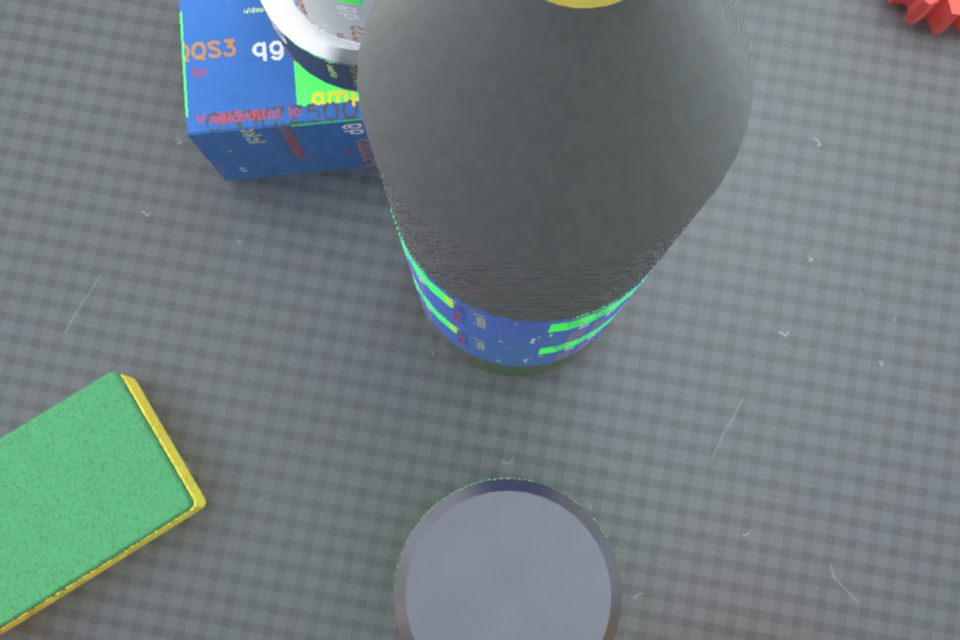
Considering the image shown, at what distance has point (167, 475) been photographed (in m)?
0.42

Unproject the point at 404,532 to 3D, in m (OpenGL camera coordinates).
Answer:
(-0.032, -0.091, -0.442)

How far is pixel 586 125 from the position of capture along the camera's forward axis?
7.49 inches

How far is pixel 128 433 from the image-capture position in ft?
1.39

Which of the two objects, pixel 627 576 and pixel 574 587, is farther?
pixel 627 576

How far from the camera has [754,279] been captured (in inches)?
18.06

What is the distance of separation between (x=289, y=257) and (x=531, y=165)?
0.28 metres

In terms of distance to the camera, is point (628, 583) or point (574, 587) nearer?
point (574, 587)

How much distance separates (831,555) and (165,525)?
280mm

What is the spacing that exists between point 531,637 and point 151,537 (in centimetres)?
18.5

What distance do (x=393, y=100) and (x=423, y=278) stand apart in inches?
4.29

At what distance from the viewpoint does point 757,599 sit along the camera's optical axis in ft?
1.44

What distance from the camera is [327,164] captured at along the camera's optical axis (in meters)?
0.46

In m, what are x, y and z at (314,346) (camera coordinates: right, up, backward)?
(-0.073, -0.012, -0.454)

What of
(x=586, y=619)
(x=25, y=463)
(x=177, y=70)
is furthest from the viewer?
(x=177, y=70)

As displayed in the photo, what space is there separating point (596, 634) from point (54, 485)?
231 mm

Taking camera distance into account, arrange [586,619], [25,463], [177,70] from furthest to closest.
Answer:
[177,70] → [25,463] → [586,619]

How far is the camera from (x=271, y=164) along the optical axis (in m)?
0.45

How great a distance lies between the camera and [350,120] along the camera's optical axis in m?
0.41

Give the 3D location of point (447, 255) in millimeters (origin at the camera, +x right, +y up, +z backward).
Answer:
(-8, 15, -245)

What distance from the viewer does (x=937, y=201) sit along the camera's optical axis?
464 millimetres
